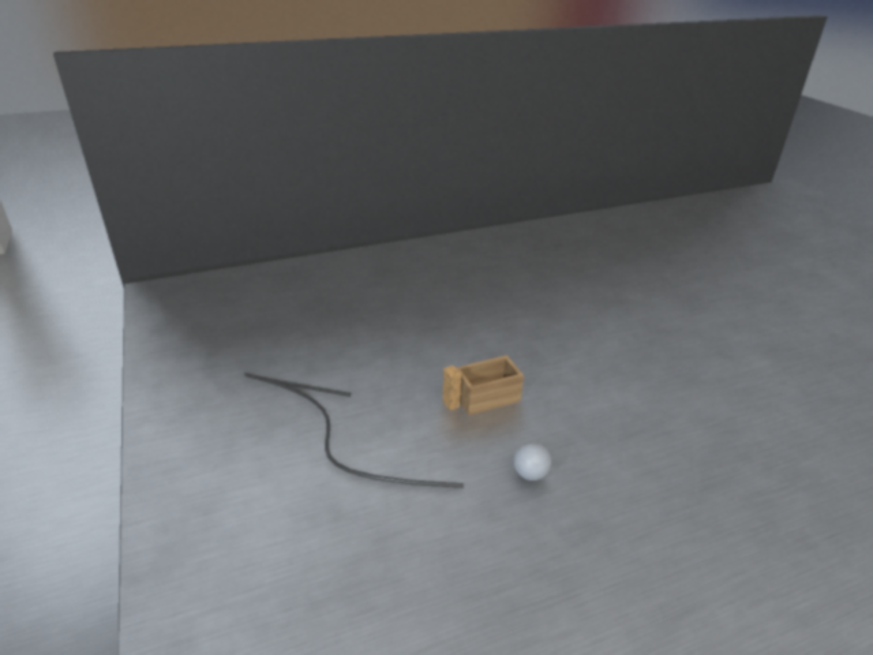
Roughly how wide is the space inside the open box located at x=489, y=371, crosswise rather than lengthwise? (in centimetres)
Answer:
3.6
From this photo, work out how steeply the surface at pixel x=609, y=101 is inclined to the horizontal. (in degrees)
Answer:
90
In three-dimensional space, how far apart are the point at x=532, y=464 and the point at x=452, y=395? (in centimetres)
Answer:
14.4
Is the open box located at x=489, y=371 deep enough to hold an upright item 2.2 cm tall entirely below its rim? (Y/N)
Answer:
Y
